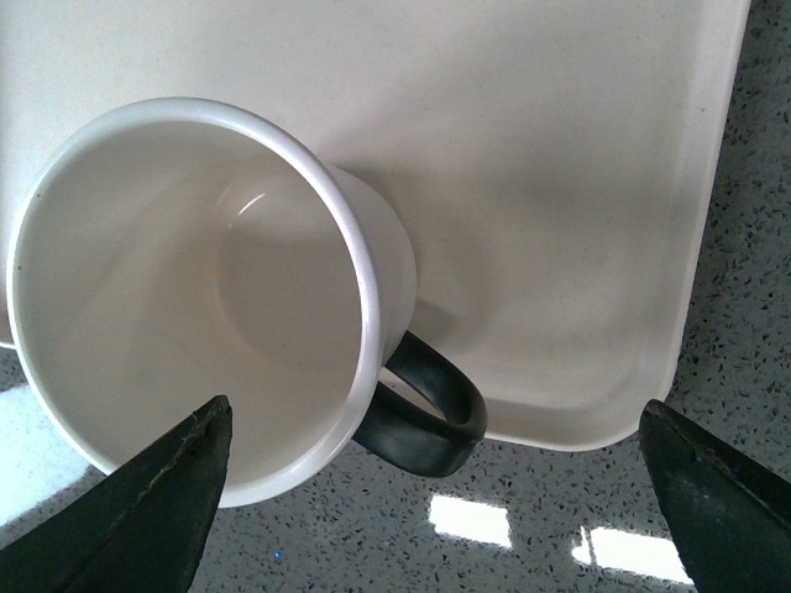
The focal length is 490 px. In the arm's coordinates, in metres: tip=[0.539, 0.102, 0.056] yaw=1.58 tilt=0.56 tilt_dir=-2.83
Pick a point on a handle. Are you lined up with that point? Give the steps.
Handle: at (422, 444)
Spot straight below the gripper: (451, 374)
Error right in the picture ≈ -0.005 m
Error up in the picture ≈ -0.012 m
Picture right, in the arm's axes = (cos(yaw), sin(yaw)) = (cos(1.58), sin(1.58)) = (-0.009, 1.000)
Picture up, in the arm's axes = (-sin(yaw), cos(yaw)) = (-1.000, -0.009)
Move = error right × picture right + error up × picture up = -0.005 × (-0.009, 1.000) + (-0.012) × (-1.000, -0.009) = (0.012, -0.005) m
Goal = tip + move = (0.539, 0.102) + (0.012, -0.005) = (0.551, 0.097) m
Length of the move = √(0.012² + (-0.005)²) = 0.013 m
Lined up (within 0.02 m)? 0.013 < 0.02, so yes
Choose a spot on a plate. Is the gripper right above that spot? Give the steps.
Plate: at (537, 136)
Spot straight below the gripper: (451, 374)
Error right in the picture ≈ 0.027 m
Error up in the picture ≈ 0.083 m
Picture right, in the arm's axes = (cos(yaw), sin(yaw)) = (cos(1.58), sin(1.58)) = (-0.009, 1.000)
Picture up, in the arm's axes = (-sin(yaw), cos(yaw)) = (-1.000, -0.009)
Move = error right × picture right + error up × picture up = 0.027 × (-0.009, 1.000) + 0.083 × (-1.000, -0.009) = (-0.083, 0.026) m
Goal = tip + move = (0.539, 0.102) + (-0.083, 0.026) = (0.456, 0.128) m
Length of the move = √((-0.083)² + 0.026²) = 0.087 m
Lined up (within 0.02 m)? 0.087 ≥ 0.02, so no
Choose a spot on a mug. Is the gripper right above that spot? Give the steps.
Mug: at (303, 302)
Spot straight below the gripper: (451, 374)
Error right in the picture ≈ -0.062 m
Error up in the picture ≈ 0.023 m
Picture right, in the arm's axes = (cos(yaw), sin(yaw)) = (cos(1.58), sin(1.58)) = (-0.009, 1.000)
Picture up, in the arm's axes = (-sin(yaw), cos(yaw)) = (-1.000, -0.009)
Move = error right × picture right + error up × picture up = -0.062 × (-0.009, 1.000) + 0.023 × (-1.000, -0.009) = (-0.022, -0.062) m
Goal = tip + move = (0.539, 0.102) + (-0.022, -0.062) = (0.517, 0.040) m
Length of the move = √((-0.022)² + (-0.062)²) = 0.066 m
Lined up (within 0.02 m)? 0.066 ≥ 0.02, so no
